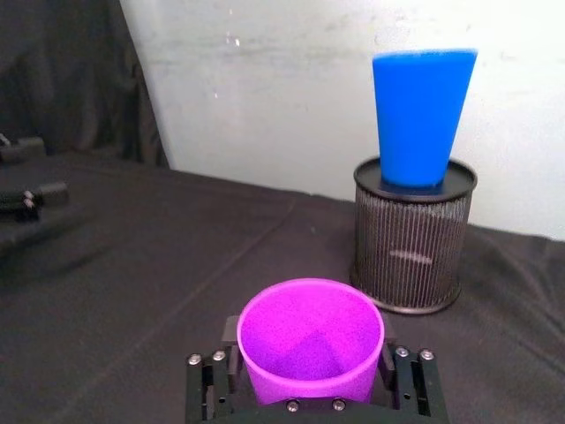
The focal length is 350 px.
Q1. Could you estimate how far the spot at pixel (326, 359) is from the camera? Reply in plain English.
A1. Depth: 15.6 cm.

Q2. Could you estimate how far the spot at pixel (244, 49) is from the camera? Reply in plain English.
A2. Depth: 75.6 cm.

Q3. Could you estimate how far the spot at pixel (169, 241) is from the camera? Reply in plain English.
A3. Depth: 38.4 cm.

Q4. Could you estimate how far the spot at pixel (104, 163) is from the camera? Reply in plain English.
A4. Depth: 64.9 cm.

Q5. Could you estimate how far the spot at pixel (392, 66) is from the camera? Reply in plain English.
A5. Depth: 20.7 cm.

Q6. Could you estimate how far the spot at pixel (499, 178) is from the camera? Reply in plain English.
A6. Depth: 61.0 cm.

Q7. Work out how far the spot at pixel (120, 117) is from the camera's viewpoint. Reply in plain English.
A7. That's 82.9 cm.

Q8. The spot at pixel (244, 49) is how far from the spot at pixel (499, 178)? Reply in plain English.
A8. I get 57.1 cm.

